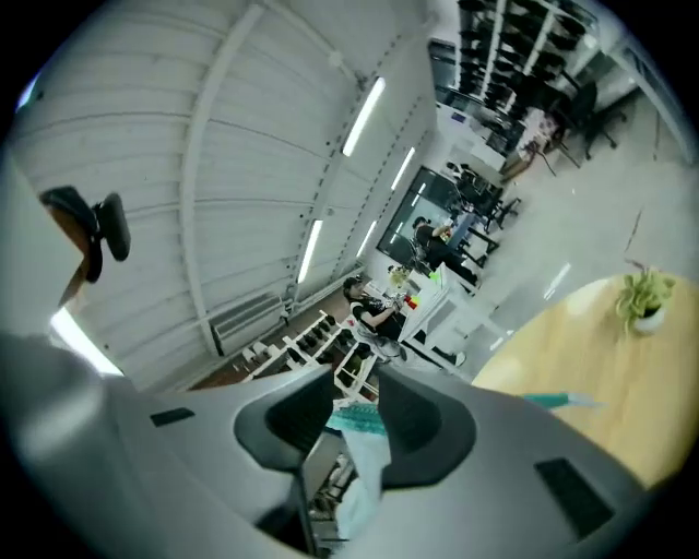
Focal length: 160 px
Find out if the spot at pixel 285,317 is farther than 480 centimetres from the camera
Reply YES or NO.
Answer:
NO.
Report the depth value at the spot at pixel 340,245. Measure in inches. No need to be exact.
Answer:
175
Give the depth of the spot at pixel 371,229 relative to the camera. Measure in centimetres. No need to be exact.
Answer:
460
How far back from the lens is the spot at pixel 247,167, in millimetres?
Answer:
1355
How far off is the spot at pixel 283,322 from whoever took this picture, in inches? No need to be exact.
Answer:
133
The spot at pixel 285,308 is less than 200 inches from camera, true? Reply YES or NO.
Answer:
YES.
